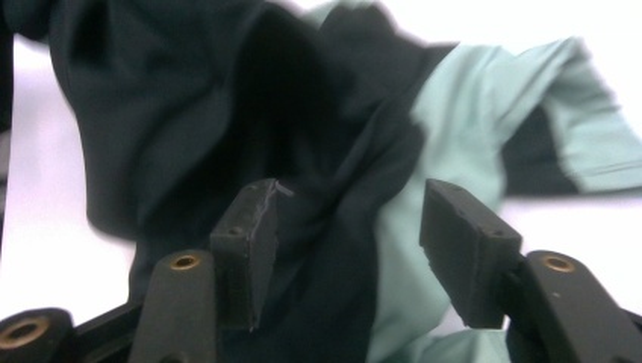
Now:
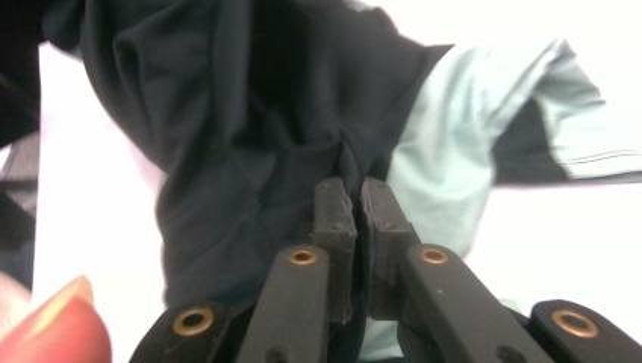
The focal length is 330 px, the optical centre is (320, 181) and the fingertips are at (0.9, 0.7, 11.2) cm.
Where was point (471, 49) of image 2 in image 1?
[478, 47]
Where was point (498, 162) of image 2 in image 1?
[508, 170]
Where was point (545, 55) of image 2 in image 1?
[557, 55]
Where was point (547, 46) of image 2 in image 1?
[559, 46]
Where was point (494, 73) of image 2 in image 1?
[502, 74]
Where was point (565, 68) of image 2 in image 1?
[577, 71]
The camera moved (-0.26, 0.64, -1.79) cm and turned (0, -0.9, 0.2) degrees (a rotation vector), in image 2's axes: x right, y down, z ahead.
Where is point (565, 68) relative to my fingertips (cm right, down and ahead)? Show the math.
Match in image 1: (577, 71)
Lens distortion: small
Without the rotation = (577, 71) rotated by (0, 0.9, -0.2) degrees = (585, 69)
Disparity in x = 585 - 565 = 20 px
Pixels from centre = 585 - 320 = 265 px
Depth = (focal length * move right - pixels from centre * move ahead) / disparity = (330 * (-0.26) - 265 * (-1.79)) / 20 = (-85.8 - (-474.35)) / 20 = 388.55 / 20 = 19.4 cm
Right of the camera ~ 14.6 cm
Down from the camera ~ -6.7 cm
From the fingertips = (right, down, depth) - fingertips = (14.6, -6.7, 19.4) - (0.9, 0.7, 11.2) = (13.7, -7.4, 8.2) cm
Between the fingers? no
